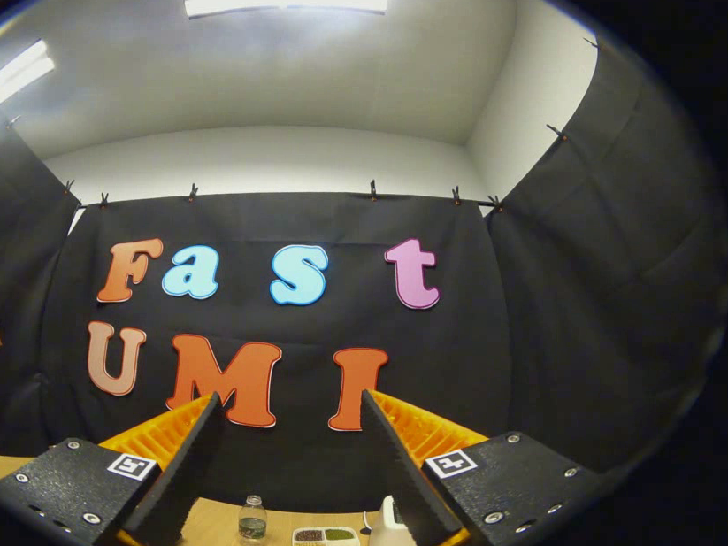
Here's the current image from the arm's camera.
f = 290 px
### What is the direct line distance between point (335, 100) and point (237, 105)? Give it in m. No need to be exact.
about 0.80m

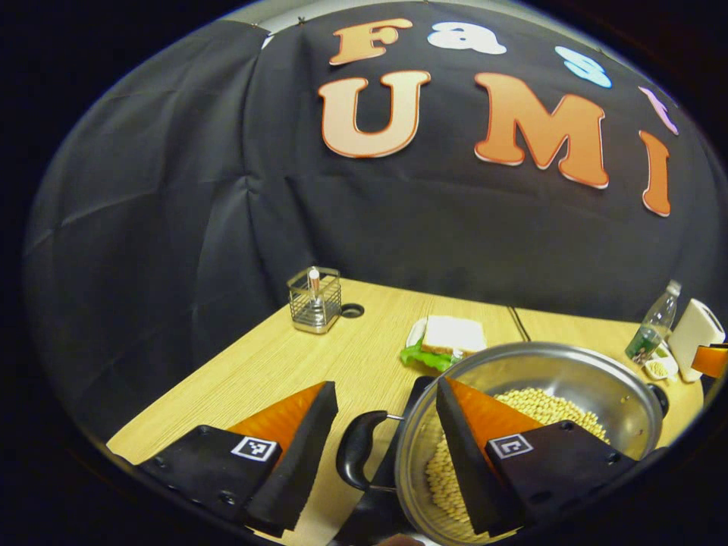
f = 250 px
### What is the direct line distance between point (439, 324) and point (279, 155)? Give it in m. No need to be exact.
about 0.67m

